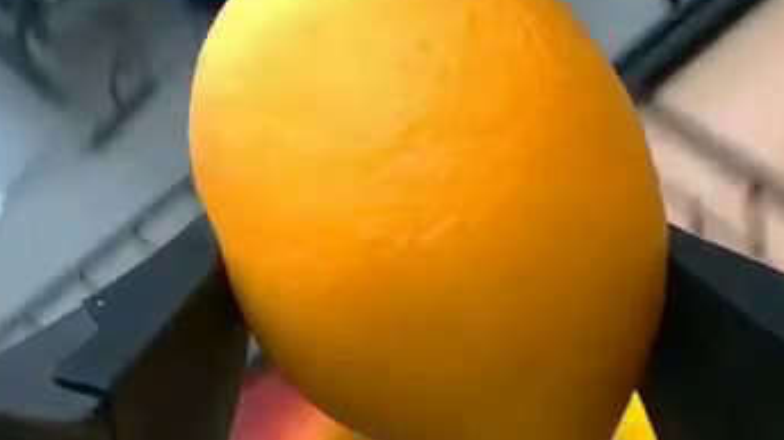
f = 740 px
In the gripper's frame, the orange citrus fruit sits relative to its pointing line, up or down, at 23 mm up.
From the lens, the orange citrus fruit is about 74 mm away.
